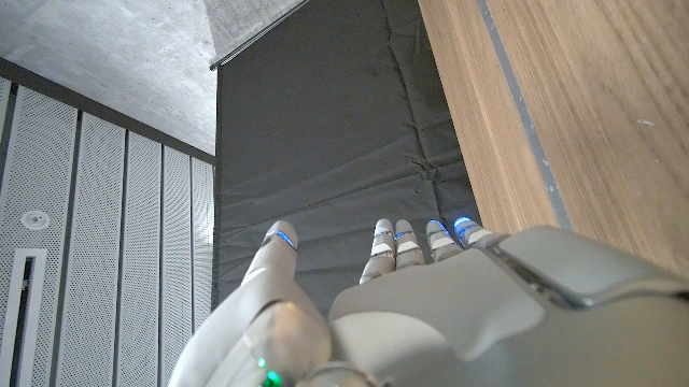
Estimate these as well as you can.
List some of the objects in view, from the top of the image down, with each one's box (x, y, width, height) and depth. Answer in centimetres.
- wooden panel: [420, 0, 138, 232], 30.7 cm
- black fabric curtain: [214, 0, 264, 315], 76.2 cm

